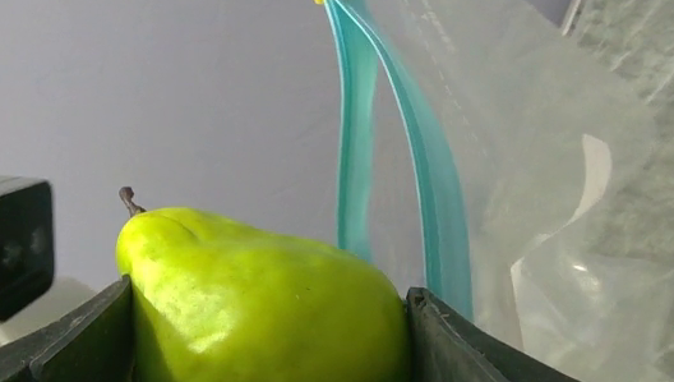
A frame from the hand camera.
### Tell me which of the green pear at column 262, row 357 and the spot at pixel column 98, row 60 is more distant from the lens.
spot at pixel column 98, row 60

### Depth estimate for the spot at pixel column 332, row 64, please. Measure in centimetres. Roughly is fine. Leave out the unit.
49

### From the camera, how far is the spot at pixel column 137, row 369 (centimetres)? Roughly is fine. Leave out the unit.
13

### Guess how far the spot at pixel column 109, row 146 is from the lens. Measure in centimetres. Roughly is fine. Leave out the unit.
47

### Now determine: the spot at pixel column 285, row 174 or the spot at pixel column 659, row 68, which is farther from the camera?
spot at pixel column 285, row 174

